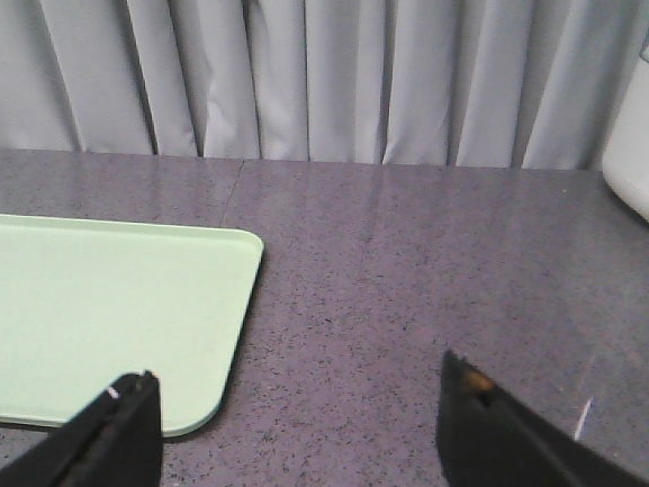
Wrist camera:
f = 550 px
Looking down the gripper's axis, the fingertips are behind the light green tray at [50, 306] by 34cm.
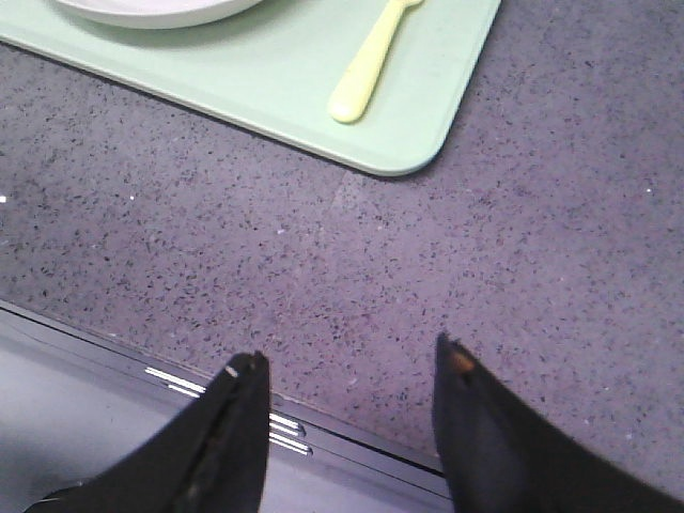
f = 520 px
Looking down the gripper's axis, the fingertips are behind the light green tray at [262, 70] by 26cm.
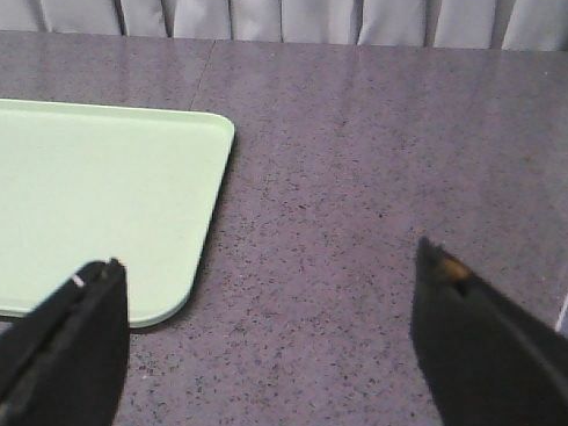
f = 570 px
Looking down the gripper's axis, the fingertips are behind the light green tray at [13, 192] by 33cm.
